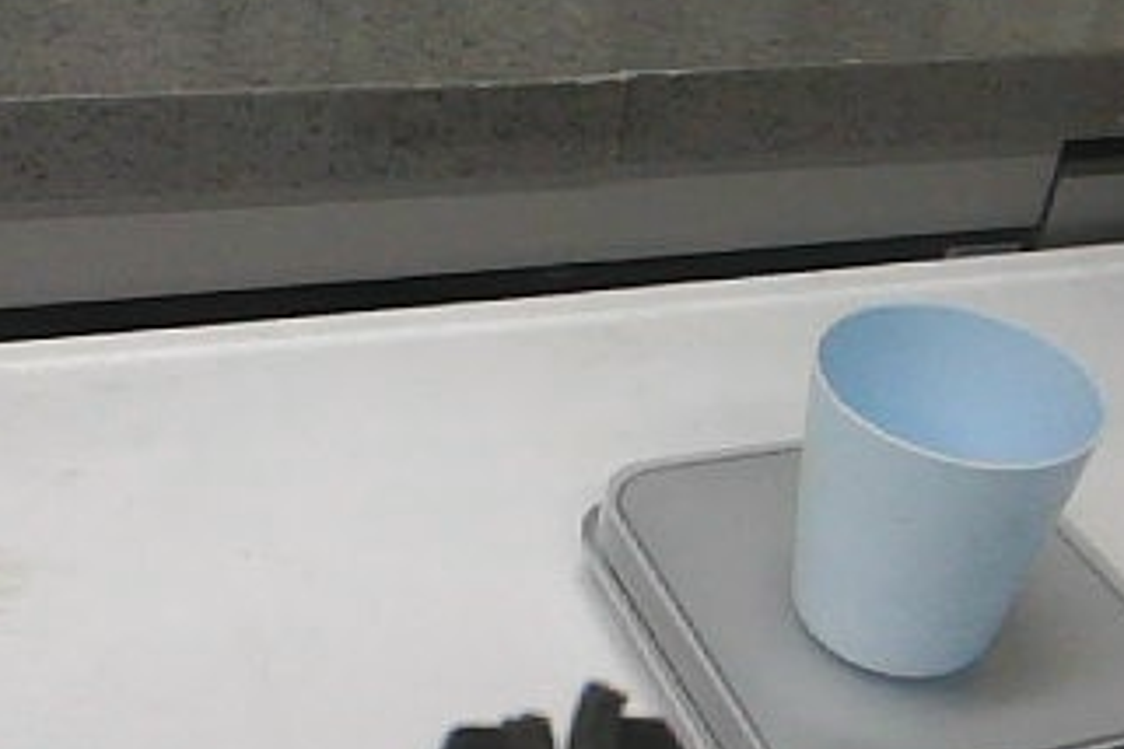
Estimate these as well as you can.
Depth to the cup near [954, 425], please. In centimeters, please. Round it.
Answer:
48 centimeters
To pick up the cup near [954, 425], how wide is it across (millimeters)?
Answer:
65 millimeters
